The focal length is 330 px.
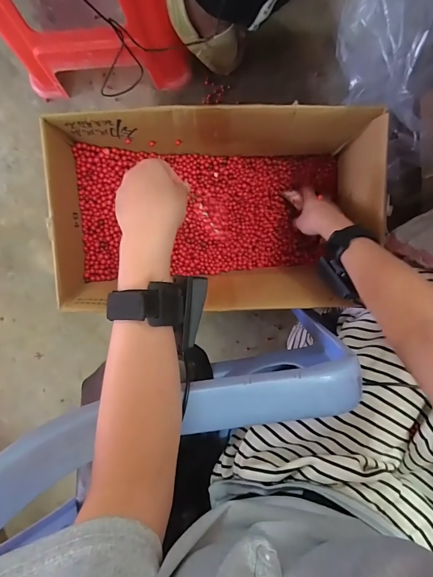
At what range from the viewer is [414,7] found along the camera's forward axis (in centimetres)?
59.1

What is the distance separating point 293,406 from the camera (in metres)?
0.291

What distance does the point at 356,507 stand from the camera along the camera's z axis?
1.192ft

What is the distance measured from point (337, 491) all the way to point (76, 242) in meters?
0.473

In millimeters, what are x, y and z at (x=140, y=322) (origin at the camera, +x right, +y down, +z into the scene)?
(-58, 26, 251)

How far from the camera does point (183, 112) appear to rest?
16.35 inches

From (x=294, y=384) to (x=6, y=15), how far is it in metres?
0.779

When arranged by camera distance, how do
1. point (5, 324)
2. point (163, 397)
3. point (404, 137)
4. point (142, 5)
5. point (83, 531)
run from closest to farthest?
point (83, 531), point (163, 397), point (142, 5), point (404, 137), point (5, 324)

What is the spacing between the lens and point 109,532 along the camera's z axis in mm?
191

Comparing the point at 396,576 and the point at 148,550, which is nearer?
the point at 396,576

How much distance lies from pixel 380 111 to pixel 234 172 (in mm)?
218

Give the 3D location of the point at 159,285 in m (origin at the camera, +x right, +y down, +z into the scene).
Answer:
(-0.045, -0.003, 0.256)

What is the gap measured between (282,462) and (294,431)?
1.71 inches

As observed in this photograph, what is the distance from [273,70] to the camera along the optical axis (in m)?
0.845

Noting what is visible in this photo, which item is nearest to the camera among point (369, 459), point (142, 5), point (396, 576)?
point (396, 576)

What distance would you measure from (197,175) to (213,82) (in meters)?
0.460

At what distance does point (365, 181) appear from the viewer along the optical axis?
0.461m

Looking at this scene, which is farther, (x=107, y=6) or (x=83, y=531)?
(x=107, y=6)

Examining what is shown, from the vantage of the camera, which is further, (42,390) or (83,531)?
(42,390)

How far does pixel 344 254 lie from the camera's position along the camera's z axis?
39.8 centimetres

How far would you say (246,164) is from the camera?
53.9 cm

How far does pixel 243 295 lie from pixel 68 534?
0.333 m

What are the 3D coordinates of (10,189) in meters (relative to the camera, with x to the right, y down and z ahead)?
(-0.538, -0.257, 0.850)
